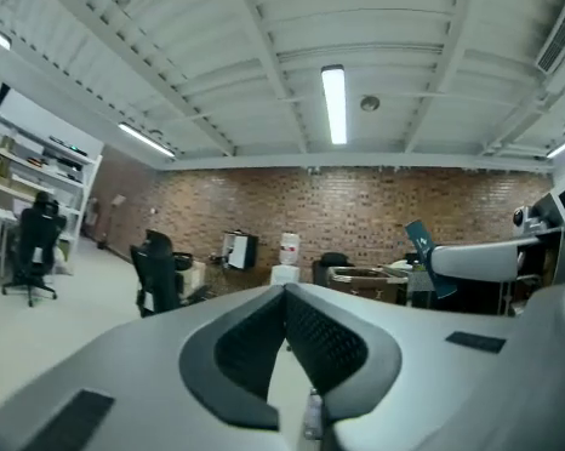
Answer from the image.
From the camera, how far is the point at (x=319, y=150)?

Its depth is about 3.840 m.

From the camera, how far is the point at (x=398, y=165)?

Its depth is about 3.187 m.

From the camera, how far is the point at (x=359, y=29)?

Its depth is about 1.232 m.

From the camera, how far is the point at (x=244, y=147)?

Its depth is about 4.372 m.

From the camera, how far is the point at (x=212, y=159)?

Its depth is about 4.802 m.

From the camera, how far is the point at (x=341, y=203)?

Its depth is about 3.516 m.

